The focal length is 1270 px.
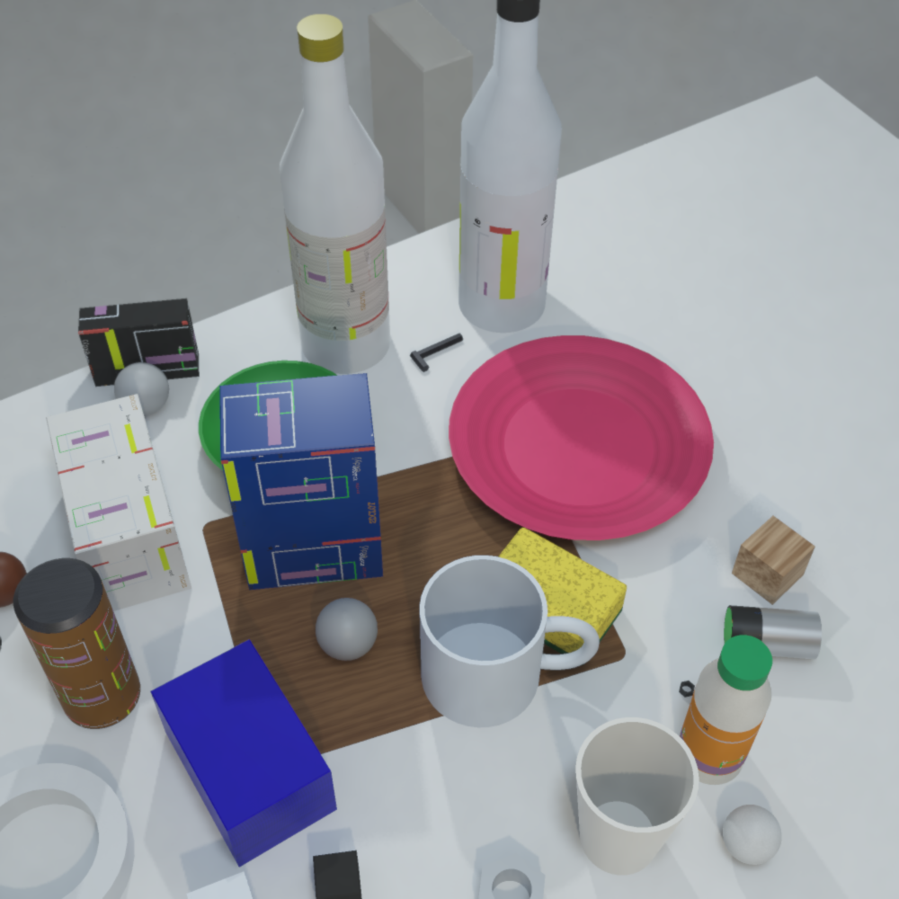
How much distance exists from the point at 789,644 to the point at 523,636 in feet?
0.596

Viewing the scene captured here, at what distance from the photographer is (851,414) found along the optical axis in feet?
3.373

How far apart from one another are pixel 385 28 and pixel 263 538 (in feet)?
5.000

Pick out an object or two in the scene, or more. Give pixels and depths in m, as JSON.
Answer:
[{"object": "ball", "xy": [346, 628], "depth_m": 0.854}]

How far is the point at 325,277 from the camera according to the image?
0.967 metres

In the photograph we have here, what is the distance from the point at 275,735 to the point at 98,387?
1.272ft

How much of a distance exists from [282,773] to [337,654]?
112 mm

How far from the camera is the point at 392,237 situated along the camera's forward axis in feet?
7.896

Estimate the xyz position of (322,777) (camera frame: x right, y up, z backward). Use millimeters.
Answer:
(-77, -199, -769)

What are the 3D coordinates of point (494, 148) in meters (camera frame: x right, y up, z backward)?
(0.034, 0.222, -0.936)

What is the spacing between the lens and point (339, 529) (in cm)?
87.3

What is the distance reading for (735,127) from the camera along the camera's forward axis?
1.261 metres

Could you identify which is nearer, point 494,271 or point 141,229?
point 494,271

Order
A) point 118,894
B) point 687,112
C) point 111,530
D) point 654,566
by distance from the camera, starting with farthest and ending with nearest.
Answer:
point 687,112
point 654,566
point 111,530
point 118,894

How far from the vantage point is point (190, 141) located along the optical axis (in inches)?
101.69

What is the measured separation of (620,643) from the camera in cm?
89.4

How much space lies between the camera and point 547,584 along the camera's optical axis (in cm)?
88.5

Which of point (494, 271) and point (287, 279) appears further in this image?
point (287, 279)
